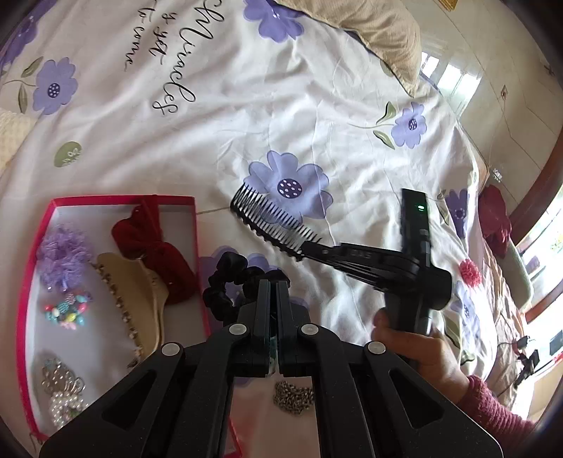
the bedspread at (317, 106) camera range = 418 mm
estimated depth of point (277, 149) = 390 mm
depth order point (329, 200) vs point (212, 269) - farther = Point (329, 200)
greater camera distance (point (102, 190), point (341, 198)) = Point (341, 198)
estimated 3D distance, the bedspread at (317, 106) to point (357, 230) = 287 mm
